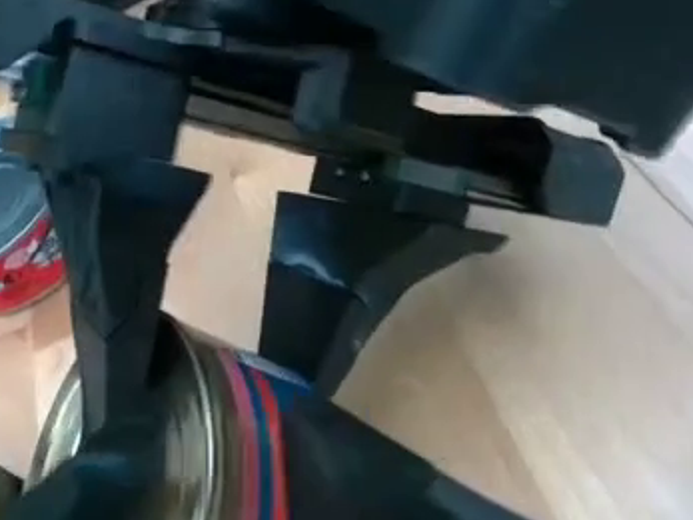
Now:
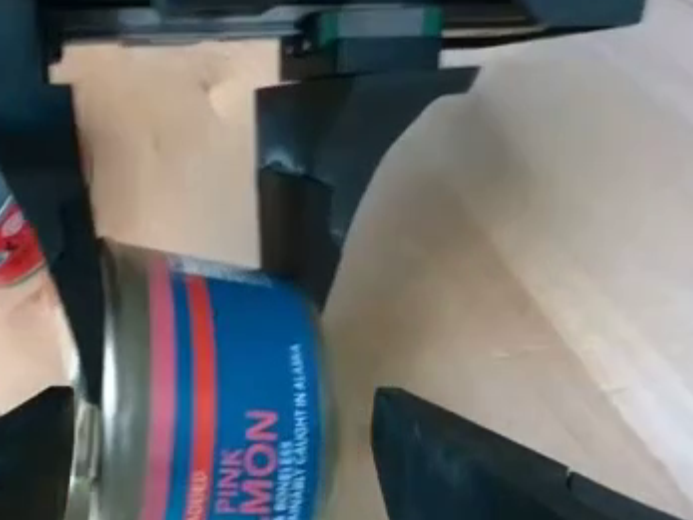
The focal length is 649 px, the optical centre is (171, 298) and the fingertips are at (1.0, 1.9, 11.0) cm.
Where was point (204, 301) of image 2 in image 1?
[271, 398]
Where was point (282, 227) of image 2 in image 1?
[309, 328]
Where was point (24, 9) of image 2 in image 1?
[169, 88]
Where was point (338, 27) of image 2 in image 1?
[399, 170]
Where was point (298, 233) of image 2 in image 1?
[328, 339]
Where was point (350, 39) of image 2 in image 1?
[408, 184]
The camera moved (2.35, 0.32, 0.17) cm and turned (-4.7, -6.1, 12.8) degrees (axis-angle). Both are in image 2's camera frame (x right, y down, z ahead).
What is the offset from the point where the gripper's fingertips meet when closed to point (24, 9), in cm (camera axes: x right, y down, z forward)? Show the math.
Same point in image 1: (169, 88)
Lens distortion: small
Corrected for the turn = (169, 88) rotated by (4.7, 6.1, -12.8) degrees = (185, 26)
Disparity in x = 185 - 24 = 161 px
Pixels from centre = 185 - 171 = 14 px
Depth = (focal length * move right - pixels from centre * move ahead) / disparity = (649 * 2.35 - 14 * 0.17) / 161 = (1525.15 - 2.38) / 161 = 1522.77 / 161 = 9.5 cm
Right of the camera = (x - centre x) * depth / focal length = (24 - 171) * 9.5 / 649 = -2.2 cm
Down from the camera = (y - centre y) * depth / focal length = (9 - 298) * 9.5 / 649 = -4.2 cm
From the fingertips = (right, down, depth) - fingertips = (-2.2, -4.2, 9.5) - (1.0, 1.9, 11.0) = (-3.2, -6.1, -1.5) cm
Would the fingertips close on that exact spot? no
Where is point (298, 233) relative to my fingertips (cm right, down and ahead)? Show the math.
Same point in image 1: (328, 339)
Lens distortion: small
Corrected for the turn = (328, 339) rotated by (4.7, 6.1, -12.8) degrees = (402, 242)
Disparity in x = 402 - 298 = 104 px
Pixels from centre = 402 - 171 = 231 px
Depth = (focal length * move right - pixels from centre * move ahead) / disparity = (649 * 2.35 - 231 * 0.17) / 104 = (1525.15 - 39.27) / 104 = 1485.88 / 104 = 14.3 cm
Right of the camera = (x - centre x) * depth / focal length = (298 - 171) * 14.3 / 649 = 2.8 cm
Down from the camera = (y - centre y) * depth / focal length = (233 - 298) * 14.3 / 649 = -1.4 cm
From the fingertips = (right, down, depth) - fingertips = (2.8, -1.4, 14.3) - (1.0, 1.9, 11.0) = (1.8, -3.3, 3.3) cm
Would the fingertips close on that exact spot? no
